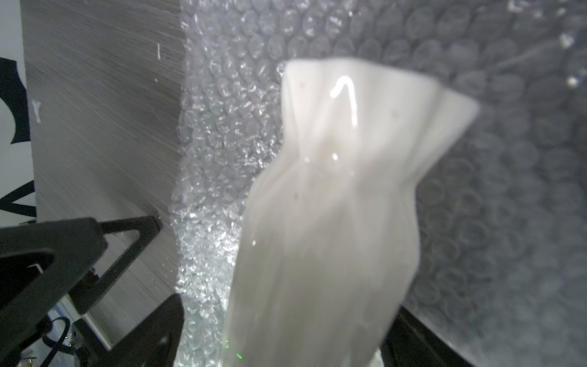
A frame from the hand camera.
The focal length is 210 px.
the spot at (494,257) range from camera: 78 millimetres
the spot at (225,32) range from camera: 110 millimetres
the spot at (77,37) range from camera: 178 millimetres
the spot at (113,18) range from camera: 152 millimetres
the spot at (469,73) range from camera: 72 millimetres
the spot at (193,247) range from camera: 158 millimetres
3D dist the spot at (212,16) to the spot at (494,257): 167 millimetres
